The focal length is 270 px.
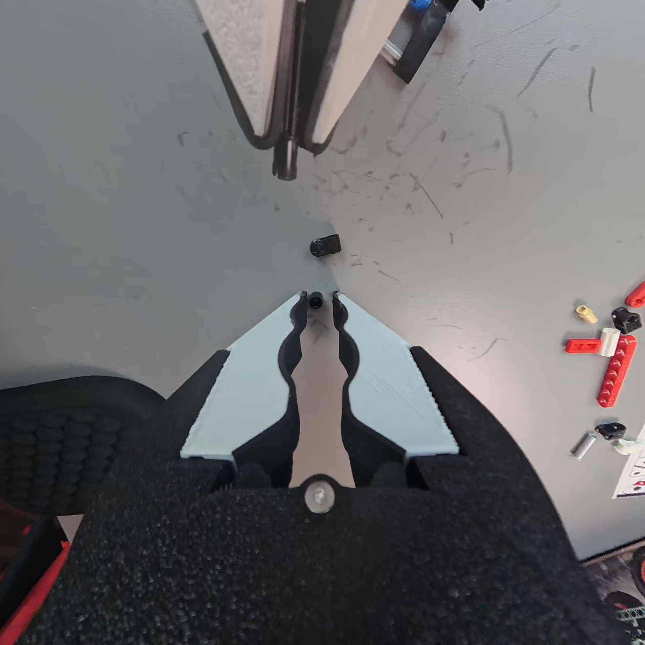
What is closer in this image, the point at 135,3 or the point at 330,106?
the point at 330,106

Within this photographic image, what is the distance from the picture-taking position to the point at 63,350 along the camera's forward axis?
175 millimetres

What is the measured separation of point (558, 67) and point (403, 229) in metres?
0.08

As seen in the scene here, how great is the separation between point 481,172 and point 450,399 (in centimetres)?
10.8

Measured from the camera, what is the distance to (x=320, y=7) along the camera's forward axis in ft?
0.13

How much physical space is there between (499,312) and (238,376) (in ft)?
0.49

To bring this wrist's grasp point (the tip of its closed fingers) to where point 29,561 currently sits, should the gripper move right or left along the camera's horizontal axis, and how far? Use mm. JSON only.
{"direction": "left", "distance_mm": 654}

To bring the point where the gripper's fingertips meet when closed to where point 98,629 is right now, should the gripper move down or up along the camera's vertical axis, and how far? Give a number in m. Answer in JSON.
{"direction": "down", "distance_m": 0.057}

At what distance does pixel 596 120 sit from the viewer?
0.11 metres

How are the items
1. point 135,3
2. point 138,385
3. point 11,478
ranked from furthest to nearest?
point 11,478 > point 138,385 > point 135,3

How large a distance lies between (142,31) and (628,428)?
0.36m

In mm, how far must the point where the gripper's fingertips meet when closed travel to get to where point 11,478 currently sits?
279

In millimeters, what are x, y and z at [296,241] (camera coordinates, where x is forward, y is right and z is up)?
(140, -14, 42)

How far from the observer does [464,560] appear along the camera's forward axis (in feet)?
0.14

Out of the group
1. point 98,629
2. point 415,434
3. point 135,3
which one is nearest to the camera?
point 98,629

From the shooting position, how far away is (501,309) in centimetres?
15.6

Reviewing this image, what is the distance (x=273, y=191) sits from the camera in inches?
5.10

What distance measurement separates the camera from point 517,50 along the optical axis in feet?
0.34

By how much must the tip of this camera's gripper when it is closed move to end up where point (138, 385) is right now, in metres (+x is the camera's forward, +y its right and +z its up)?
(0.033, -0.126, -0.057)

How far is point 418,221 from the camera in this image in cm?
13.5

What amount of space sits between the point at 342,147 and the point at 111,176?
0.11 m

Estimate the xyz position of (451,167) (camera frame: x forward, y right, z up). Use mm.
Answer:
(123, 59, 71)

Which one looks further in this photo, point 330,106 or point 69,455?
point 69,455

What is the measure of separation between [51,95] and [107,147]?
0.03m

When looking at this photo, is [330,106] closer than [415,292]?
Yes

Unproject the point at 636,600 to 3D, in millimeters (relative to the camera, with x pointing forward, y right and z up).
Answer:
(244, 283, -251)

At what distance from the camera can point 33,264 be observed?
0.15 metres
